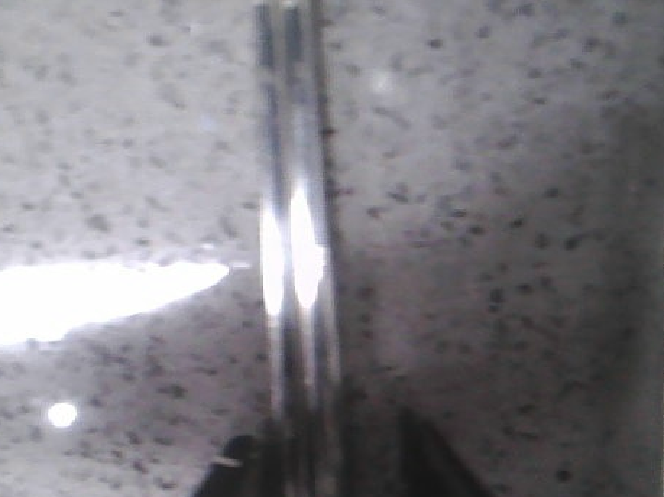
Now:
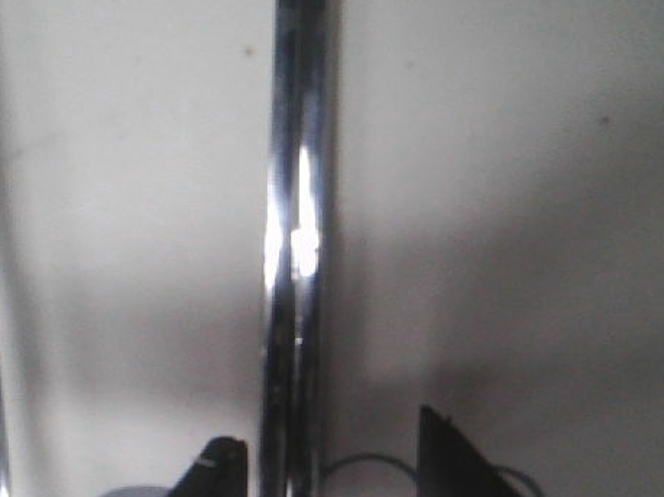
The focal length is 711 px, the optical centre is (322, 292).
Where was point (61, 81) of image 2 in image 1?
out of view
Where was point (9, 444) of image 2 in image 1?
out of view
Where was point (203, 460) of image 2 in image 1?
on the gripper
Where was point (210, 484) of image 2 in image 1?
on the gripper
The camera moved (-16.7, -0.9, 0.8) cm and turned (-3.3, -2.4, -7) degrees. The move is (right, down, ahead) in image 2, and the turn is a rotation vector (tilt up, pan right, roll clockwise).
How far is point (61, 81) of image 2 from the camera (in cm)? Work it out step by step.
Match in image 1: out of view, so can't triangulate
Depth ≈ 11.7 cm
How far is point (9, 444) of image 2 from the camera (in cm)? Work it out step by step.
Match in image 1: out of view, so can't triangulate
Depth ≈ 14.0 cm
